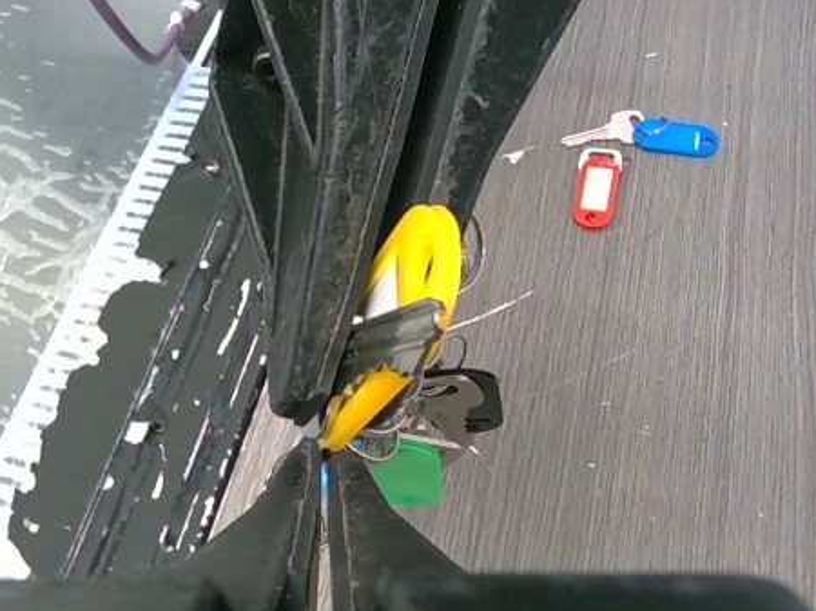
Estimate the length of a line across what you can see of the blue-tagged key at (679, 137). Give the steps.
Actual span ≈ 4.9 cm
Edges: (633, 131), (718, 143)
Apparent span = sqrt((718 - 633)^2 + (143 - 131)^2) = 86 px
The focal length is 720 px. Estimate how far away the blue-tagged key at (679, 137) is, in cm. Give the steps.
Depth = focal length * actual span / apparent span = 720 * 4.9 / 86 = 41.0 cm
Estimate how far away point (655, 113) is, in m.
0.435
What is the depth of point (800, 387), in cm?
35.4
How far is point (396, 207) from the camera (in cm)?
10.1
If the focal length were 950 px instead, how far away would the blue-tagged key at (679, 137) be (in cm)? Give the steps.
Depth = focal length * actual span / apparent span = 950 * 4.9 / 86 = 54.1 cm
